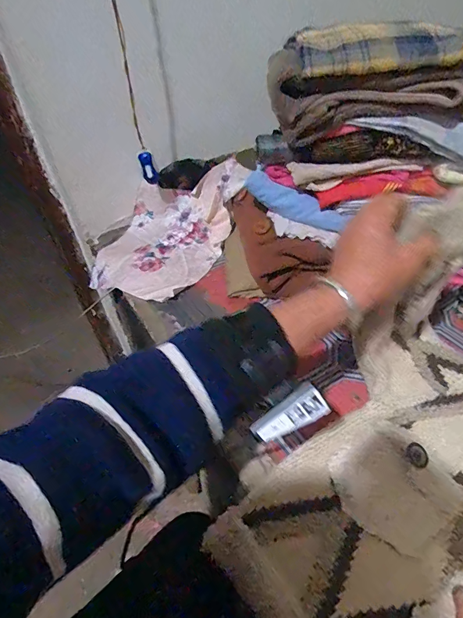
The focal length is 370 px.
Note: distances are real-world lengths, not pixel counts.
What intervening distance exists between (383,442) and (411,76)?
44.5 centimetres

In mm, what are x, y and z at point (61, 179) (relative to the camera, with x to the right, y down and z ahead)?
(-367, -280, 810)

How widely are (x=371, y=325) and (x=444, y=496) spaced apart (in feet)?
0.65

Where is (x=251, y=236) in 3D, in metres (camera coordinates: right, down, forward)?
(0.036, -0.129, 0.665)

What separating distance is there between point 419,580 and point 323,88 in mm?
542

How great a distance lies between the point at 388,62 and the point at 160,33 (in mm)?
443

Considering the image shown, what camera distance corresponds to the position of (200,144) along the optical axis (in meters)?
0.90

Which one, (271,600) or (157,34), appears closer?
(271,600)

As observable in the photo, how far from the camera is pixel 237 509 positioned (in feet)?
1.33

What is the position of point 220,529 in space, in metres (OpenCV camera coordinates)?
(-0.012, 0.230, 0.391)

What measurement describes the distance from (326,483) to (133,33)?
728mm

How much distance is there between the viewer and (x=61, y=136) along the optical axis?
2.307 ft

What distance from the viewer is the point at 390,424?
0.46 meters

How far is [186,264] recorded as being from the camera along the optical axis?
0.74 metres

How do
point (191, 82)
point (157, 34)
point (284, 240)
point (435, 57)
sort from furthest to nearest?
1. point (191, 82)
2. point (157, 34)
3. point (284, 240)
4. point (435, 57)

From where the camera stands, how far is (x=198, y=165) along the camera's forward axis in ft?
2.68

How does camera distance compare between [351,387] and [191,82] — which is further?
[191,82]

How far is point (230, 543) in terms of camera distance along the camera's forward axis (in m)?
0.38

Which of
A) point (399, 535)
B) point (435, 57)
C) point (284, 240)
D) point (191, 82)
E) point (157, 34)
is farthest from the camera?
point (191, 82)

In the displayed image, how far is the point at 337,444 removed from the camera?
0.44 meters

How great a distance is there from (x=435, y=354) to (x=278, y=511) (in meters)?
0.30

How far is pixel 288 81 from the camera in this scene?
1.482 feet

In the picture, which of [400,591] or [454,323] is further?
[454,323]
